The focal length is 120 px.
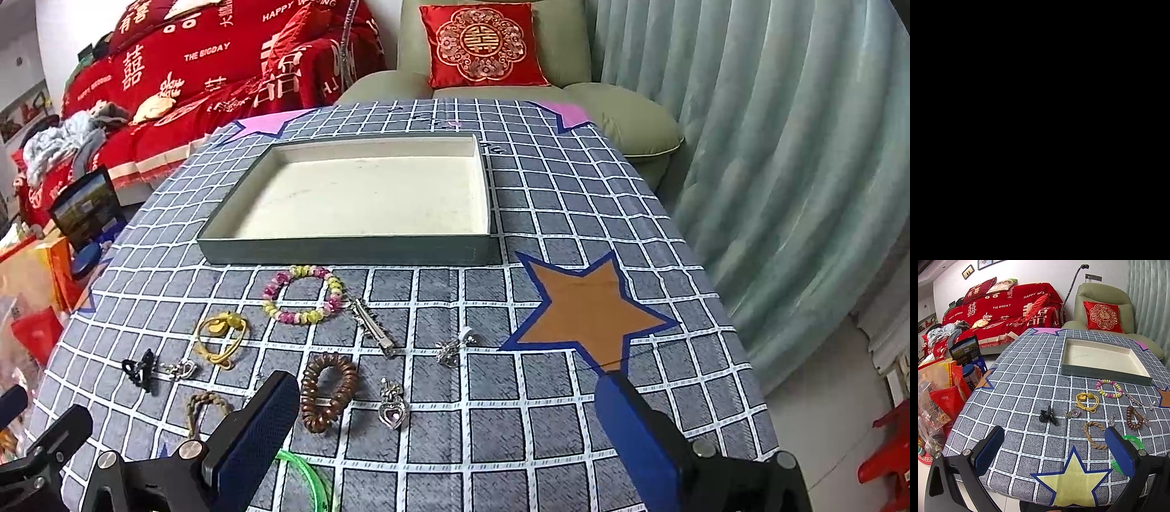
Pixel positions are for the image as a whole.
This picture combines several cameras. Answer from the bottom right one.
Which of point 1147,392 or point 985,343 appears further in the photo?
point 985,343

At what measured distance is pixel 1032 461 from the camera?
171 millimetres

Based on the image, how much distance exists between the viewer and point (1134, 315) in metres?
1.032

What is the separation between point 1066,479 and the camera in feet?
0.471

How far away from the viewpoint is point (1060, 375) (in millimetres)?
328

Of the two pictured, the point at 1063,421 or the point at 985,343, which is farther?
the point at 985,343

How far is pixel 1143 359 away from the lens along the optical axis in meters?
0.400

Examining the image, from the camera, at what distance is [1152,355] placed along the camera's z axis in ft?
1.439

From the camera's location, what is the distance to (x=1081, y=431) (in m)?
0.206

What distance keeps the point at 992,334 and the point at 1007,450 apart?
4.305 feet

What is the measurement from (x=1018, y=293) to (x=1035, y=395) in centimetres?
177.7

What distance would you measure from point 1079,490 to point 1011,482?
0.109 m

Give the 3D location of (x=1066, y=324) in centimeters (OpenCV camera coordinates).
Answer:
(18.3, -52.2, 90.8)

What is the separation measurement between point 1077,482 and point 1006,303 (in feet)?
6.575

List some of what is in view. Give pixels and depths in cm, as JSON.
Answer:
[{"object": "red-covered sofa", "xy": [1006, 316], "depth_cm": 149.5}]

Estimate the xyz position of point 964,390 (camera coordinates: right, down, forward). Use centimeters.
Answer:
(-35.1, 1.3, 44.4)

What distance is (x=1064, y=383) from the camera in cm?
30.4

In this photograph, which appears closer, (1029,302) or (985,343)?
(985,343)
